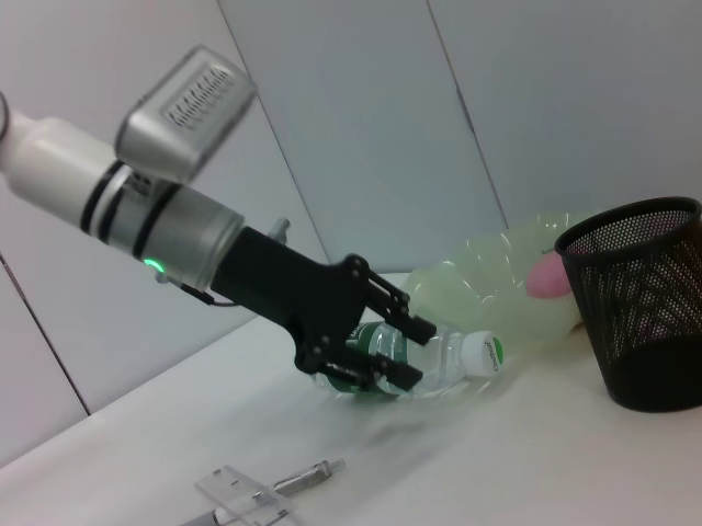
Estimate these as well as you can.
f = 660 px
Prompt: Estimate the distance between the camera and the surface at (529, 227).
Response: Around 65.4 centimetres

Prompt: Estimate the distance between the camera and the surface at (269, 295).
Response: Around 40.0 centimetres

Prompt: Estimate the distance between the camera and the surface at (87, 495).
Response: Around 60.4 centimetres

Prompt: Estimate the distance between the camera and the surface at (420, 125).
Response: Around 73.6 centimetres

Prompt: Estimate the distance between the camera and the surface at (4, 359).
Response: Around 78.9 centimetres

